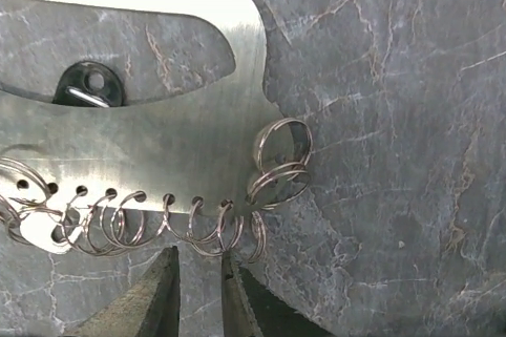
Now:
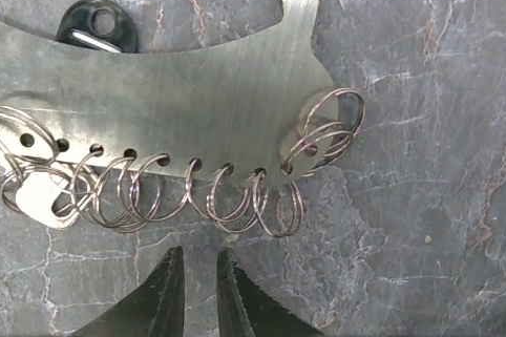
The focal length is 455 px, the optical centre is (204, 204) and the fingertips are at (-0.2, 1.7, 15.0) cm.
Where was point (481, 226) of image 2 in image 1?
[452, 229]
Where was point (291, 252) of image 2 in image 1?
[270, 263]
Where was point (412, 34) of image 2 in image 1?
[357, 59]
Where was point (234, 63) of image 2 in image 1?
[195, 110]
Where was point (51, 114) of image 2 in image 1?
[42, 162]
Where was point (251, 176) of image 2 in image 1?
[220, 207]
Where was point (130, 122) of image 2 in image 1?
[109, 165]
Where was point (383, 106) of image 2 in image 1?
[340, 125]
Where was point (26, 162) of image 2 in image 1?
[23, 204]
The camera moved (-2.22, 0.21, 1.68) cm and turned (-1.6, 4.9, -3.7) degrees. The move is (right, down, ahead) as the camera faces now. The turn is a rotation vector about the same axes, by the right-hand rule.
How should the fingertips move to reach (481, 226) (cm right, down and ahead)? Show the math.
Match in image 1: (452, 229)
Lens distortion: small
Without the rotation = (452, 229) rotated by (1.6, -4.9, 3.7) degrees = (402, 230)
Parallax in x = 402 - 481 = -79 px
Pixels from centre = 402 - 204 = 198 px
Depth = (focal length * move right - pixels from centre * move ahead) / parallax = (455 * (-2.22) - 198 * 1.68) / (-79) = (-1010.1 - 332.64) / (-79) = -1342.74 / (-79) = 17.0 cm
Right of the camera = (x - centre x) * depth / focal length = (481 - 204) * 17.0 / 455 = 10.3 cm
Down from the camera = (y - centre y) * depth / focal length = (226 - 204) * 17.0 / 455 = 0.8 cm
From the fingertips = (right, down, depth) - fingertips = (10.3, 0.8, 17.0) - (-0.2, 1.7, 15.0) = (10.5, -0.9, 2.0) cm
Between the fingers? no
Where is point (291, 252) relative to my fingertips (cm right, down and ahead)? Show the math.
Match in image 1: (270, 263)
Lens distortion: small
Without the rotation = (270, 263) rotated by (1.6, -4.9, 3.7) degrees = (227, 253)
Parallax in x = 227 - 291 = -64 px
Pixels from centre = 227 - 204 = 23 px
Depth = (focal length * move right - pixels from centre * move ahead) / parallax = (455 * (-2.22) - 23 * 1.68) / (-64) = (-1010.1 - 38.64) / (-64) = -1048.74 / (-64) = 16.4 cm
Right of the camera = (x - centre x) * depth / focal length = (291 - 204) * 16.4 / 455 = 3.1 cm
Down from the camera = (y - centre y) * depth / focal length = (252 - 204) * 16.4 / 455 = 1.7 cm
From the fingertips = (right, down, depth) - fingertips = (3.1, 1.7, 16.4) - (-0.2, 1.7, 15.0) = (3.3, 0.0, 1.4) cm
Between the fingers? maybe
